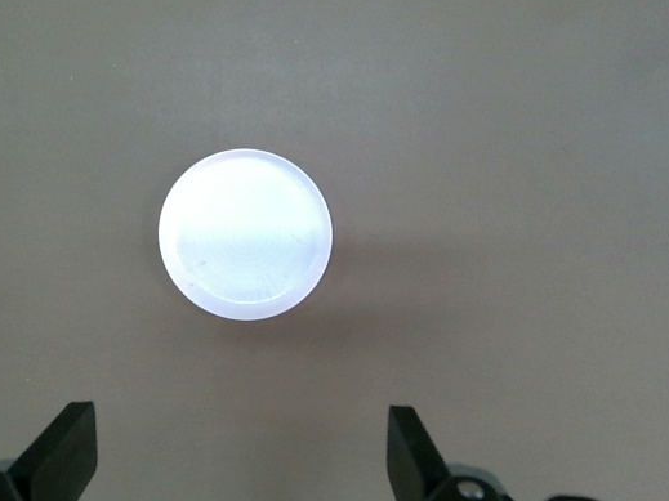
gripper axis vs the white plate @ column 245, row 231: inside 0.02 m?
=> No
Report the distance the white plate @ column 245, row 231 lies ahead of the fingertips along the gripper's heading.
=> 0.380 m
